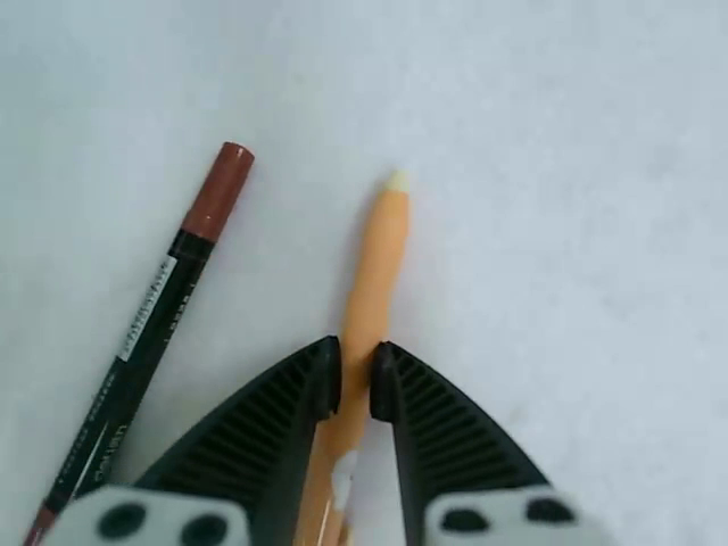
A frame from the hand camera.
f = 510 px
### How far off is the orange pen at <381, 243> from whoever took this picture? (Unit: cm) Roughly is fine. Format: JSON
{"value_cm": 15}

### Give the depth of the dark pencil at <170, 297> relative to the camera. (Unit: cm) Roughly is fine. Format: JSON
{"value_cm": 15}

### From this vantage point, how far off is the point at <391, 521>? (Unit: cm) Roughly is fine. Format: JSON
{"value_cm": 15}

